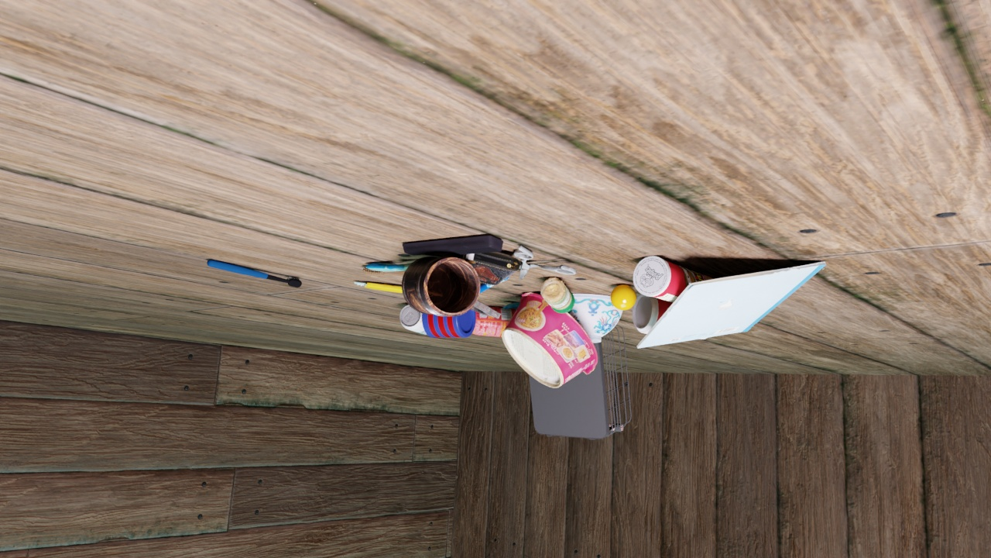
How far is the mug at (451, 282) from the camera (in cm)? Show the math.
Edge pixels: (401, 286), (480, 286)
Actual size across the view ≈ 10.4 cm
Size in pixels = 480 - 401 = 79 px
Focal length ≈ 710 px
Distance from the camera = focal length · actual size / size in pixels = 710 · 10.4 / 79 = 93.5 cm
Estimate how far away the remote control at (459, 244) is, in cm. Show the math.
Edge pixels: (404, 251), (503, 241)
Actual size across the view ≈ 12.4 cm
Size in pixels = √((503 - 404)² + (251 - 241)²) = 100 px
Distance from the camera = focal length · actual size / size in pixels = 710 · 12.4 / 100 = 88.0 cm
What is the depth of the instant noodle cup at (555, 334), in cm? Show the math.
Edge pixels: (521, 296), (594, 369)
Actual size across the view ≈ 18.1 cm
Size in pixels = √((594 - 521)² + (369 - 296)²) = 103 px
Distance from the camera = focal length · actual size / size in pixels = 710 · 18.1 / 103 = 124.8 cm
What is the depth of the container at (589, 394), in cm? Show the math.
Edge pixels: (616, 326), (616, 432)
Actual size across the view ≈ 21.3 cm
Size in pixels = 432 - 326 = 106 px
Distance from the camera = focal length · actual size / size in pixels = 710 · 21.3 / 106 = 142.7 cm
